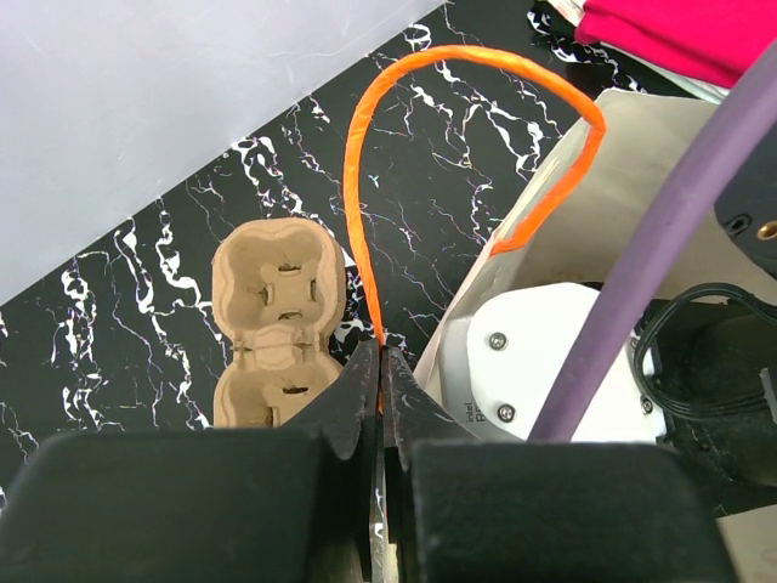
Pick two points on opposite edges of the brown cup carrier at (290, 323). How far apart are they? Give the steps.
True size ≈ 9.8 cm
Endpoints: (216, 323), (338, 323)
Apparent size = 338 - 216 = 122 px
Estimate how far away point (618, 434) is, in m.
0.142
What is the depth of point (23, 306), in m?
0.504
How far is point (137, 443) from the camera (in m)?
0.033
